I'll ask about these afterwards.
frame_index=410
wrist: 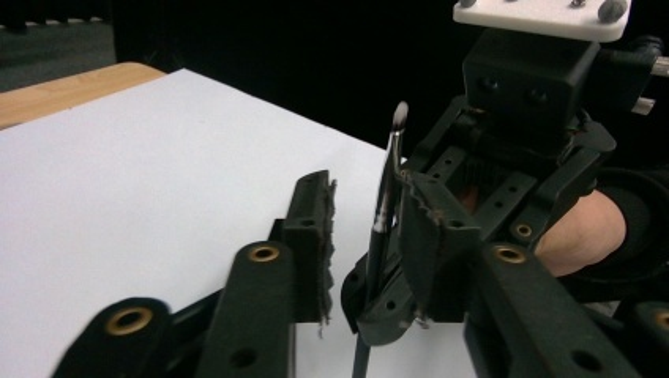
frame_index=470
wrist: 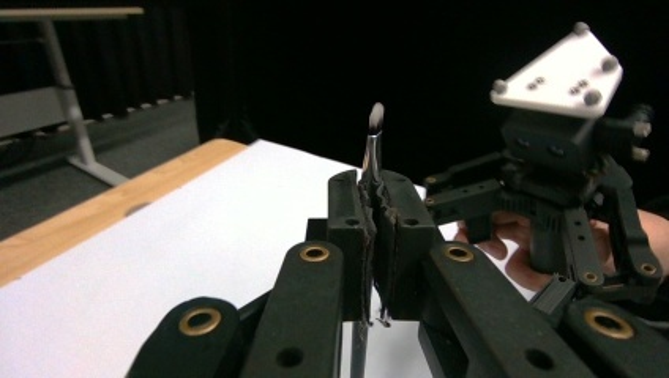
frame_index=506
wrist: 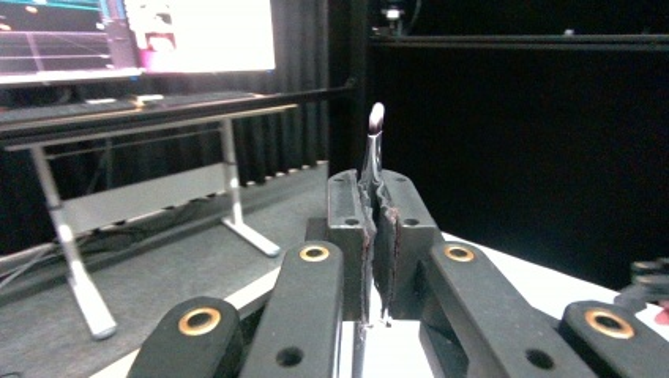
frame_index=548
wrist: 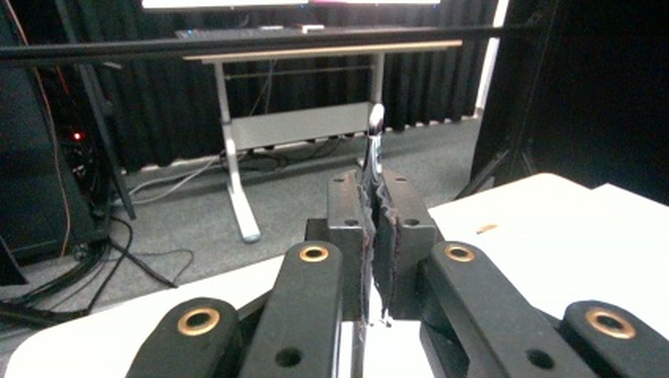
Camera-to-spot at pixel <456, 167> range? 191.6 cm
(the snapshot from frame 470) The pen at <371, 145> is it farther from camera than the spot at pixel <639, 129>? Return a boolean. false
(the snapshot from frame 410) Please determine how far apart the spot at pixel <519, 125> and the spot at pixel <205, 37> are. 133.6 cm
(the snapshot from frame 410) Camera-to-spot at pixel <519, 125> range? 15.4 cm
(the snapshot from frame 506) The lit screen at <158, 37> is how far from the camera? 135.4 cm
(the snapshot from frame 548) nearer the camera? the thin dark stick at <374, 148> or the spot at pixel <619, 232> the thin dark stick at <374, 148>
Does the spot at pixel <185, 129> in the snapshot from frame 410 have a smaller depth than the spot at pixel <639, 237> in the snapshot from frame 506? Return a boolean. true
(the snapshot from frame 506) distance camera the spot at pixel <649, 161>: 85.3 cm
